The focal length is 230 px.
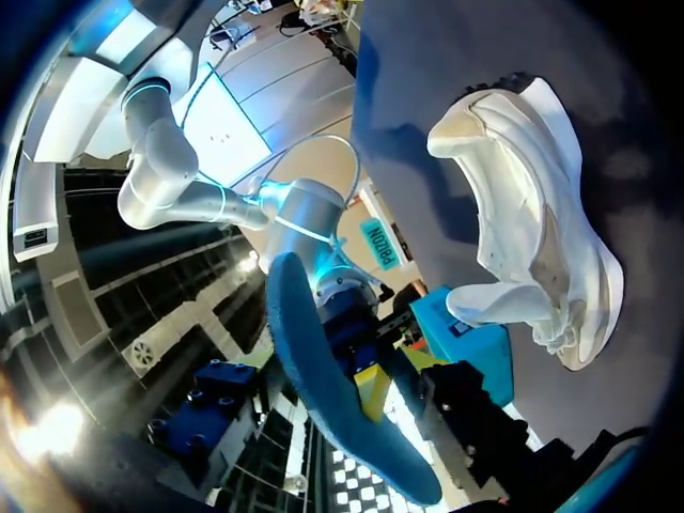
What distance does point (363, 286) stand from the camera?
29.8 cm

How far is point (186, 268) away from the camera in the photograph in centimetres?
438.9

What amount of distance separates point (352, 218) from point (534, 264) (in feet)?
7.057

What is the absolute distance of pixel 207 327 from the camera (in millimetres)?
4348

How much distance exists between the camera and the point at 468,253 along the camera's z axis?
42.4cm

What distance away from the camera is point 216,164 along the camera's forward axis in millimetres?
1569

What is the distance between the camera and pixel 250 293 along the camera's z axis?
6.308m

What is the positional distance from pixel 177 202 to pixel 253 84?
2.230 meters

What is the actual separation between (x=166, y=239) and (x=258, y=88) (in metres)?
3.941

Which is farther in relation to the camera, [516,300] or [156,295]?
[156,295]

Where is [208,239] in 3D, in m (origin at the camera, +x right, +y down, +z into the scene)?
(-3.523, -0.590, 5.320)

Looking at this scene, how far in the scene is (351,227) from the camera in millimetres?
2231

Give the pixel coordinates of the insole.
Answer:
[322, 397]

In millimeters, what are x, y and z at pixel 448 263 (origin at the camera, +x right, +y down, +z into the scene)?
(302, 4, 582)

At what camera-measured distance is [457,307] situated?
0.471 ft

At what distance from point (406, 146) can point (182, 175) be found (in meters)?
0.440

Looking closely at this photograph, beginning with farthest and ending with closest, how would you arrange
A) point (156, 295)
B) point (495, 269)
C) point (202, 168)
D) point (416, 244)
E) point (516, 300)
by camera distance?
point (156, 295) > point (202, 168) > point (416, 244) > point (495, 269) > point (516, 300)

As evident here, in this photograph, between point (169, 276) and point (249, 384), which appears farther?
point (169, 276)
